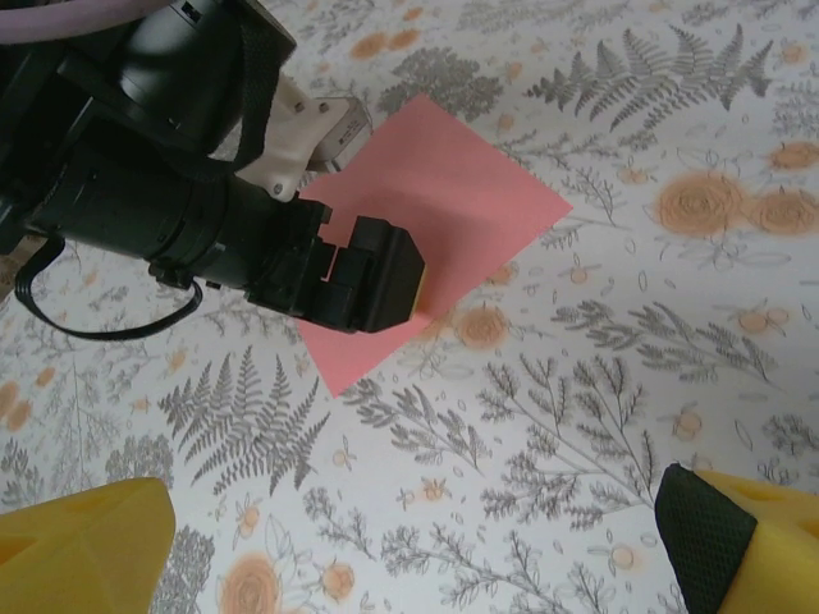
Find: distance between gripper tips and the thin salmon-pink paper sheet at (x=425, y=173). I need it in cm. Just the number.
32.3

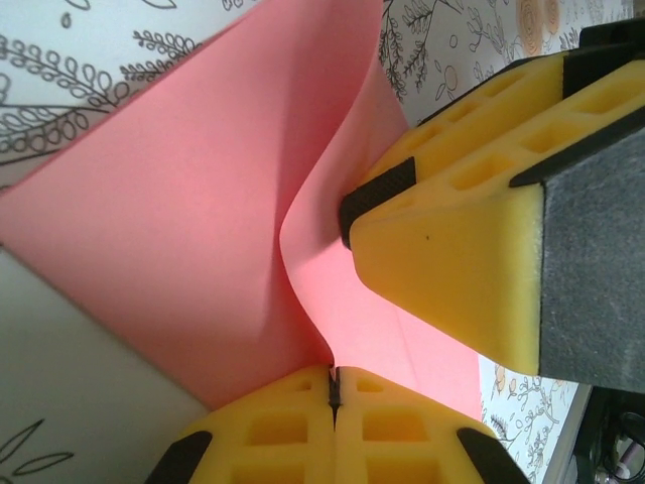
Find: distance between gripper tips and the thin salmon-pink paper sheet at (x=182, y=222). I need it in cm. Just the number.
5.2

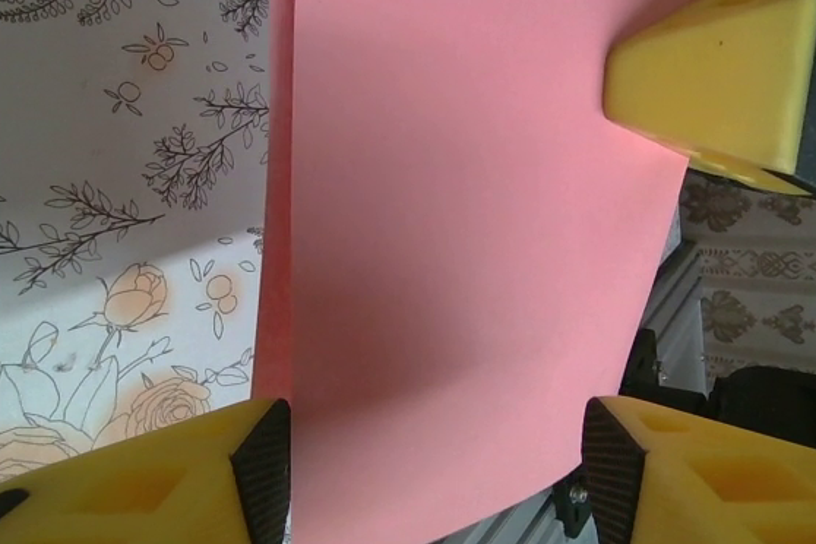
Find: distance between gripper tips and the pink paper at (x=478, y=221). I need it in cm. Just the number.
3.7

